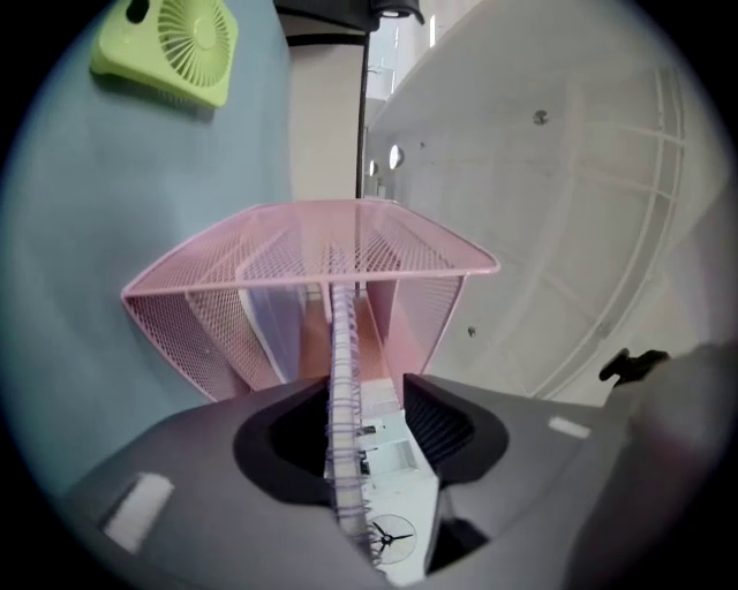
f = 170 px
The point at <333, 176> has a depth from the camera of 0.5 m.
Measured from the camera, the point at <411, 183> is 4.9 m away.
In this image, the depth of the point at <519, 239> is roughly 2.3 m.
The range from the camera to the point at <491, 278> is 2.9 m.
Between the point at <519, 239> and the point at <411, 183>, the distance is 3.9 m.
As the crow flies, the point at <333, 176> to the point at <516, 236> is 3.1 m.
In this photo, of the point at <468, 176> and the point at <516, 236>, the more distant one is the point at <468, 176>.
